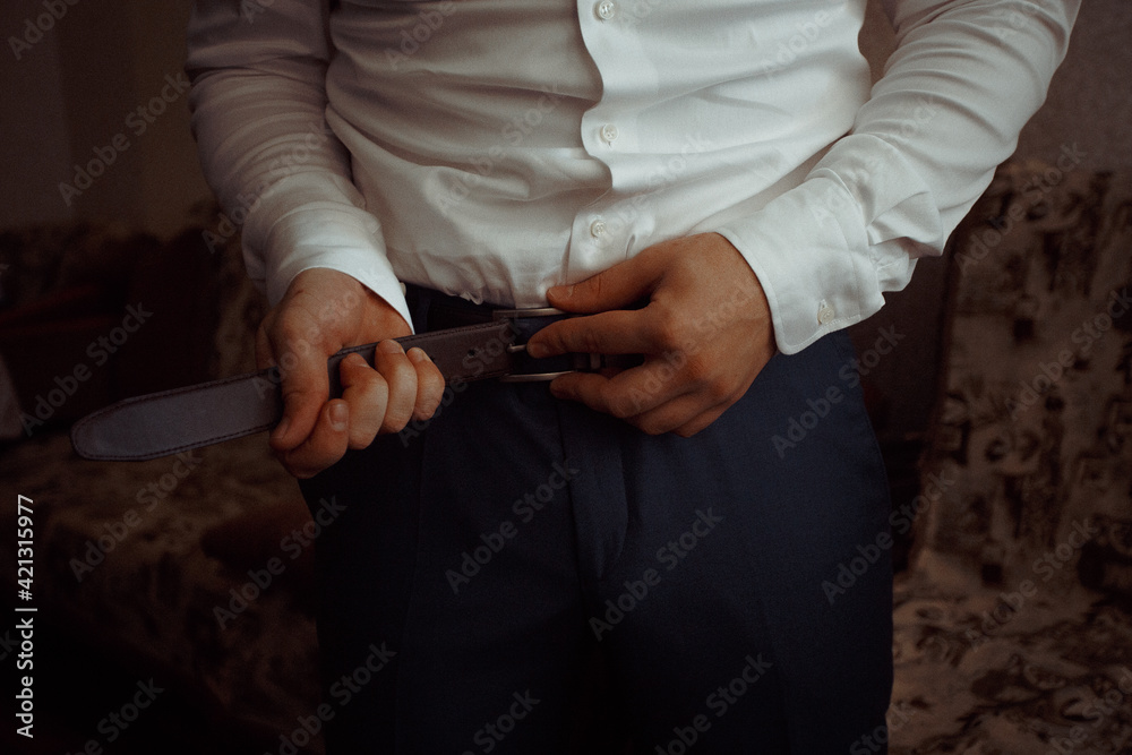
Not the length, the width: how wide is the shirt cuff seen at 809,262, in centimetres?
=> approx. 8.3cm
